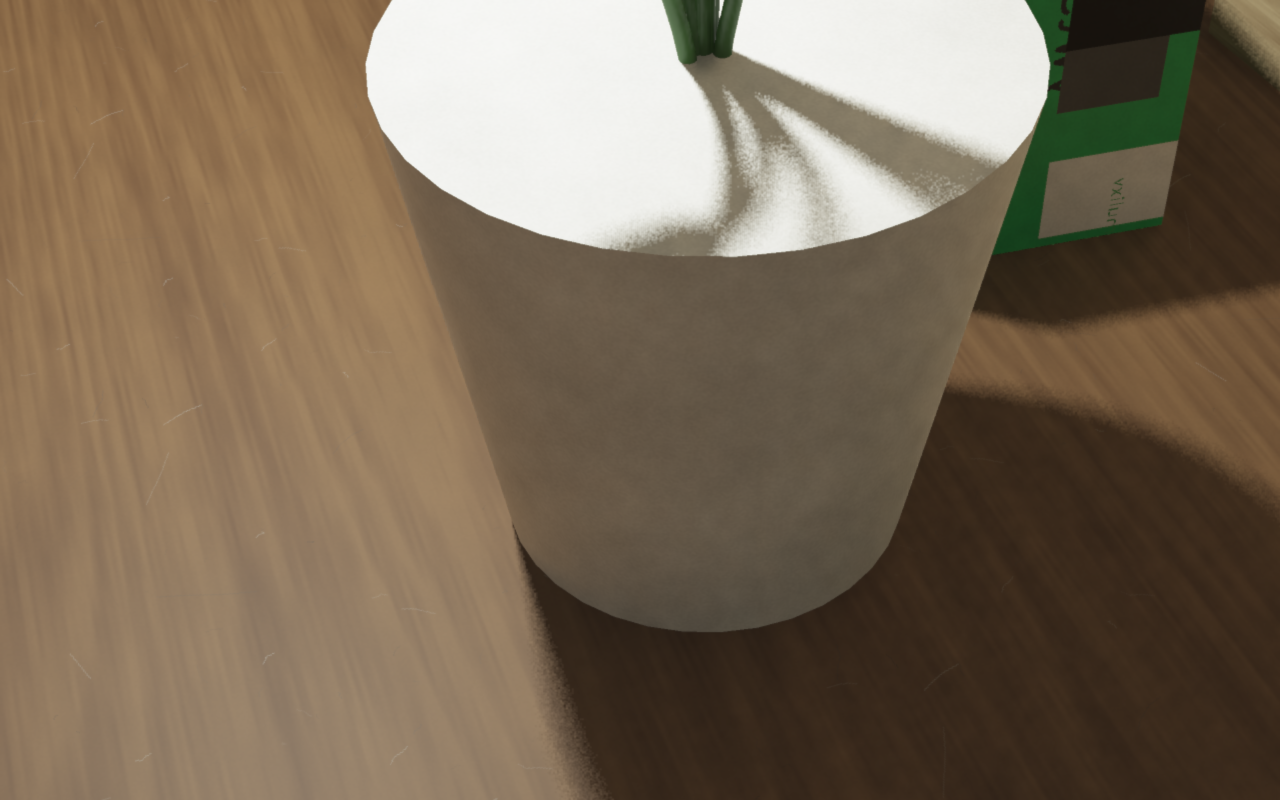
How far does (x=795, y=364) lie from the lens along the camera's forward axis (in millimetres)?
389

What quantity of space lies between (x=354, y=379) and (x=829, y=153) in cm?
19.2

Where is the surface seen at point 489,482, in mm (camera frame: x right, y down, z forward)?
(-38, 21, 502)

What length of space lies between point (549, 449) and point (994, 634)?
4.62 inches

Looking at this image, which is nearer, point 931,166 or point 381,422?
point 931,166

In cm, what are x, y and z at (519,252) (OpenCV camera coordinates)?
(-2.3, -2.8, 37.6)

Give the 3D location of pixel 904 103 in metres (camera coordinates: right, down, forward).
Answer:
(0.053, -0.060, 0.397)

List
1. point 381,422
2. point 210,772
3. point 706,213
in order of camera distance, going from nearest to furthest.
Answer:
1. point 706,213
2. point 210,772
3. point 381,422

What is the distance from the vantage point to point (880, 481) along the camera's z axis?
0.44 meters

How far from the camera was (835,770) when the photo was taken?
43.3cm

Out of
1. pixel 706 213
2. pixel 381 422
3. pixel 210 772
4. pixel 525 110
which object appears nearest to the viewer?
pixel 706 213

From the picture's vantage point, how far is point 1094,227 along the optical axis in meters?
0.57

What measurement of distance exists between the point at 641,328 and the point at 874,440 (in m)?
0.07

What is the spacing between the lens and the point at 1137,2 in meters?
0.52

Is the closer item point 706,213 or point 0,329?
point 706,213

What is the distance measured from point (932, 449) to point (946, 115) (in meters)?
0.14

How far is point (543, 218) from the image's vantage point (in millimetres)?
371

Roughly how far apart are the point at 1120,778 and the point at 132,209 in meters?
0.34

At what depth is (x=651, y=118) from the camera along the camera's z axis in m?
0.40

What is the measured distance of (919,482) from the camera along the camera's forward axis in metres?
0.50

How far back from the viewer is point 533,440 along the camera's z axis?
0.43 m

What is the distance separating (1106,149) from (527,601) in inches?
8.37
